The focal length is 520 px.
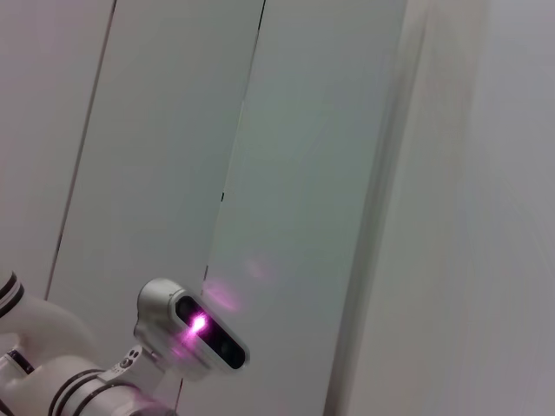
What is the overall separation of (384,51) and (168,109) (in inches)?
20.95

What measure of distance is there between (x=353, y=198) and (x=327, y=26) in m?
0.37

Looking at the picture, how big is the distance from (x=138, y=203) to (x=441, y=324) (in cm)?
81.6

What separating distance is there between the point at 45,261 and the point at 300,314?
2.066 ft

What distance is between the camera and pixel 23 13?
4.137ft

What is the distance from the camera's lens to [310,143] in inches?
45.80

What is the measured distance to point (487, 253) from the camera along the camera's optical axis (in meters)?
0.67

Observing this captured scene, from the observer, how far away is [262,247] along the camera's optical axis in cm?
123.1

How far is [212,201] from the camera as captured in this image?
1.30m

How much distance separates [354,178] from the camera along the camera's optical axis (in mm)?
1128

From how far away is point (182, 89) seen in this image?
1290 millimetres

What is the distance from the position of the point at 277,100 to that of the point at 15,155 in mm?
639

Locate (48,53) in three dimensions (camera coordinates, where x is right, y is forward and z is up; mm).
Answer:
(-544, 1270, 368)

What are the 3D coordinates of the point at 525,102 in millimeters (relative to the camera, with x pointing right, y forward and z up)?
(303, 645, 129)

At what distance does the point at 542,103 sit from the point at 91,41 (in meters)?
1.04

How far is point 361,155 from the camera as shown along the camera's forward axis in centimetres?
112.1

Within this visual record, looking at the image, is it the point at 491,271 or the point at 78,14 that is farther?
the point at 78,14

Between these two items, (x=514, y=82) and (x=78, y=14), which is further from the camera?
(x=78, y=14)

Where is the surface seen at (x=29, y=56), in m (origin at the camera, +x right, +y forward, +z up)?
(-0.588, 1.267, 0.358)

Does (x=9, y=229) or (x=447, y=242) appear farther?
(x=9, y=229)

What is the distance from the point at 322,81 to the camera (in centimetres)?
114.4
